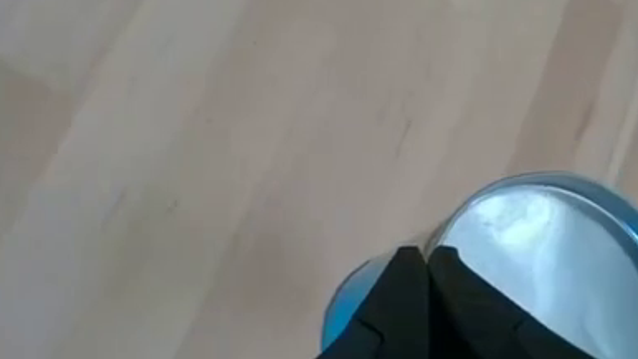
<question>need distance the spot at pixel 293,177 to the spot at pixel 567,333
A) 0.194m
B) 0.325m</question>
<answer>A) 0.194m</answer>
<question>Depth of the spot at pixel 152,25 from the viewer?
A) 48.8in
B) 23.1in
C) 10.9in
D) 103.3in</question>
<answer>C) 10.9in</answer>
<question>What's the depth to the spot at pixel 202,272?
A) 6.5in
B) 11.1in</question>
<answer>B) 11.1in</answer>
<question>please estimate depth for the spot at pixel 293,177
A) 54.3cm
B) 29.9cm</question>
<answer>B) 29.9cm</answer>
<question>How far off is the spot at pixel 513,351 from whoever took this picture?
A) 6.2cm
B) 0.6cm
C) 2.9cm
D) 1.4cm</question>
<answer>A) 6.2cm</answer>
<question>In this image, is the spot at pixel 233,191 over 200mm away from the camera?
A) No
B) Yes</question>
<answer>B) Yes</answer>
